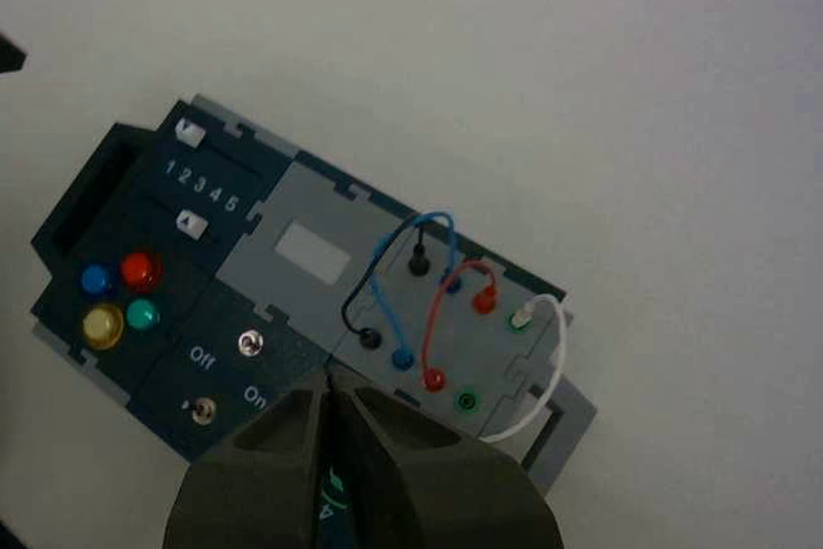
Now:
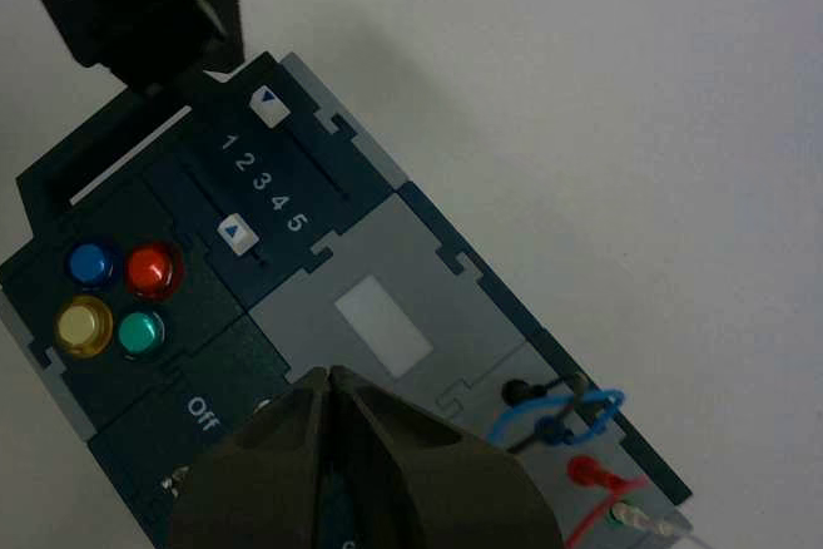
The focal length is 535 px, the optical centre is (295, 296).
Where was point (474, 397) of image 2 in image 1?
[388, 278]
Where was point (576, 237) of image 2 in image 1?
[458, 159]
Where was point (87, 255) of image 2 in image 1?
[92, 275]
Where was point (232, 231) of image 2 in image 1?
[186, 221]
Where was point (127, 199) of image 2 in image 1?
[110, 229]
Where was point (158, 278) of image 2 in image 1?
[145, 274]
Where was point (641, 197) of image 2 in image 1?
[497, 114]
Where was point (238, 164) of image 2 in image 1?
[180, 179]
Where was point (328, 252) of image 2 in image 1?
[259, 216]
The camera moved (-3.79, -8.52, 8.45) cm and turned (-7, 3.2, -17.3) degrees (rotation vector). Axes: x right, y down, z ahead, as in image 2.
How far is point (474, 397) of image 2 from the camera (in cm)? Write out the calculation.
Same point in image 1: (388, 278)
Lens distortion: small
Corrected for the turn = (388, 278) rotated by (7, -3.2, 17.3) degrees = (369, 238)
Shift in y = 238 - 397 = -159 px
Pixels from centre = 238 - 296 = -58 px
Depth = (focal length · move down - pixels from centre · move ahead) / shift = (535 · (-8.52) - (-58) · 8.45) / (-159) = (-4558.2 - (-490.1)) / (-159) = -4068.1 / (-159) = 25.6 cm
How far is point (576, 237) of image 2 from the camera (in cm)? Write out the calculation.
Same point in image 1: (458, 159)
Lens distortion: small
Corrected for the turn = (458, 159) rotated by (7, -3.2, 17.3) degrees = (475, 143)
Shift in x = 475 - 576 = -101 px
Pixels from centre = 475 - 295 = 180 px
Depth = (focal length · move right - pixels from centre · move ahead) / shift = (535 · (-3.79) - 180 · 8.45) / (-101) = (-2027.65 - 1521) / (-101) = -3548.65 / (-101) = 35.1 cm
